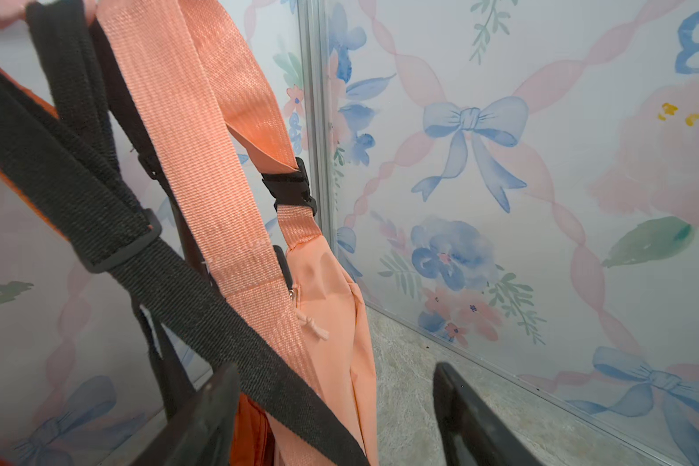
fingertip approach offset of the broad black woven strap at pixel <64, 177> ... 5 cm
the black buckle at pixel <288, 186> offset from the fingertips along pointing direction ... 18 cm
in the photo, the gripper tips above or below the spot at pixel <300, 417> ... above
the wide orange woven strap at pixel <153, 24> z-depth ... 15 cm
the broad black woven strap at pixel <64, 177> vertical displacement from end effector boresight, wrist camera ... 4 cm up
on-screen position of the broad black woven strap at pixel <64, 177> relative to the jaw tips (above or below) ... above
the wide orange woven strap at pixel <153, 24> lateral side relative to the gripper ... left
